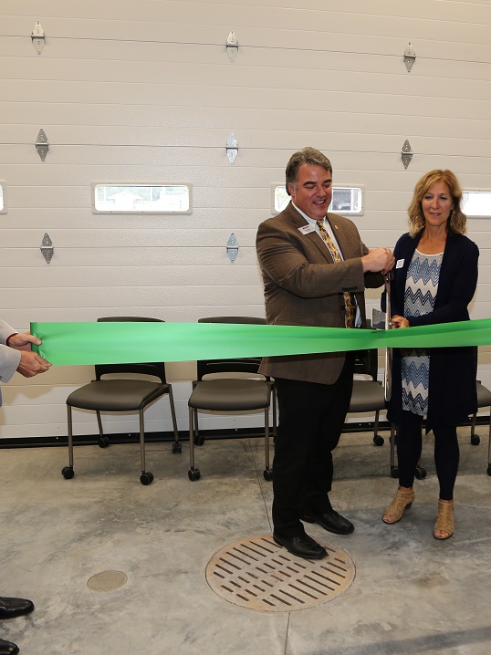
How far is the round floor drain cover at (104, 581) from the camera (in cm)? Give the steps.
Endpoints: (87, 581), (127, 581)
True size ≈ 20.0 cm
Apparent size = 127 - 87 = 40 px
Focal length ≈ 620 px
Depth = focal length · true size / apparent size = 620 · 20.0 / 40 = 310.0 cm
